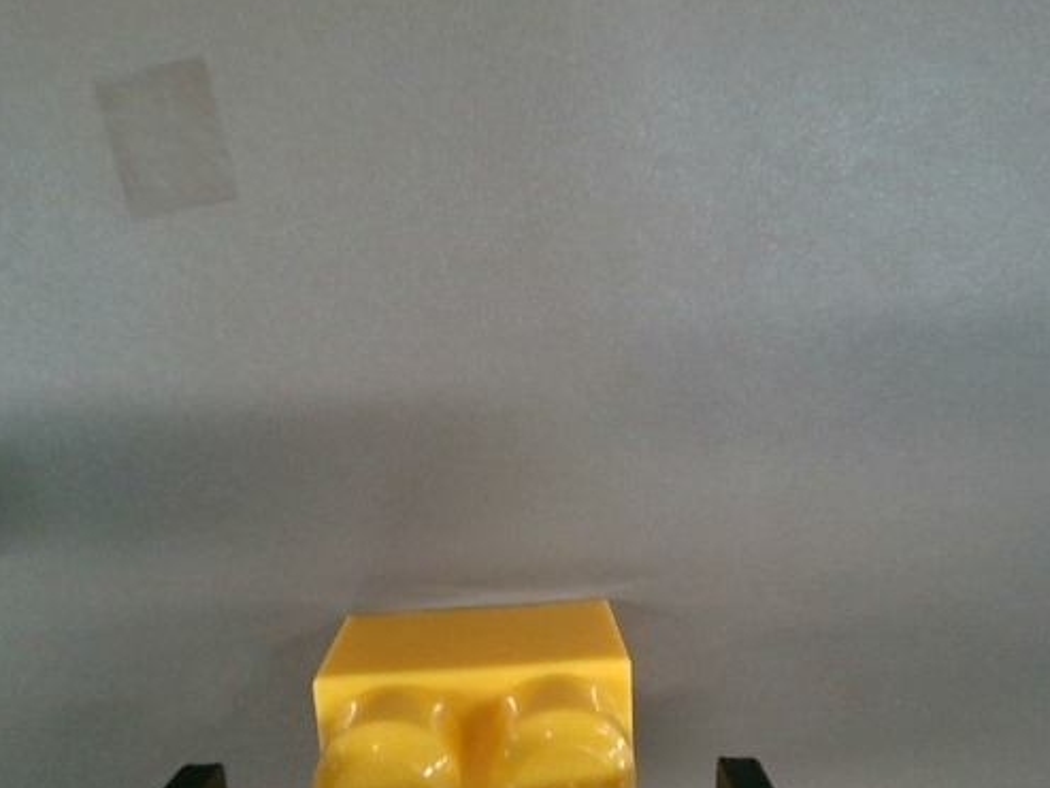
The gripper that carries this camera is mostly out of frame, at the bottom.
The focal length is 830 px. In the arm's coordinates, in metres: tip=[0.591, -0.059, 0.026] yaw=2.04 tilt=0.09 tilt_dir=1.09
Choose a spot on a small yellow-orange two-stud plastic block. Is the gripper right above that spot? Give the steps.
Small yellow-orange two-stud plastic block: at (463, 710)
Where the gripper would land: (476, 777)
Offset right in the image ≈ -0.002 m
Offset up in the image ≈ 0.014 m
Image right, in the arm's axes = (cos(yaw), sin(yaw)) = (cos(2.04), sin(2.04)) = (-0.452, 0.892)
Image up, in the arm's axes = (-sin(yaw), cos(yaw)) = (-0.892, -0.452)
Move = offset right × image right + offset up × image up = -0.002 × (-0.452, 0.892) + 0.014 × (-0.892, -0.452) = (-0.012, -0.008) m
Goal = tip + move = (0.591, -0.059) + (-0.012, -0.008) = (0.579, -0.067) m
Distance to move = √((-0.012)² + (-0.008)²) = 0.014 m
Lined up (within 0.02 m)? 0.014 < 0.02, so yes
